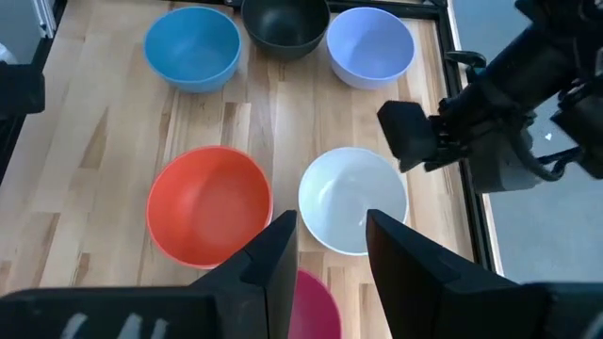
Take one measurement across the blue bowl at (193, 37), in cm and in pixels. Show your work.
Physical size ≈ 14.6 cm
Opposite edges: (144, 49), (240, 49)
Size in pixels = 240 − 144 = 96 px
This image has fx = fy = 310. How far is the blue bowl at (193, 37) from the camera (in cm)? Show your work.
Distance from the camera = focal length × physical size ÷ size in pixels = 310 × 14.6 ÷ 96 = 47.1 cm
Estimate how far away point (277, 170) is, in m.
0.49
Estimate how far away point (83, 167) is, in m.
0.47
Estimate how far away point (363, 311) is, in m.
0.44
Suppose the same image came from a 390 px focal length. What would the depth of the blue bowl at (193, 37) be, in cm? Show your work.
Distance from the camera = focal length × physical size ÷ size in pixels = 390 × 14.6 ÷ 96 = 59.3 cm
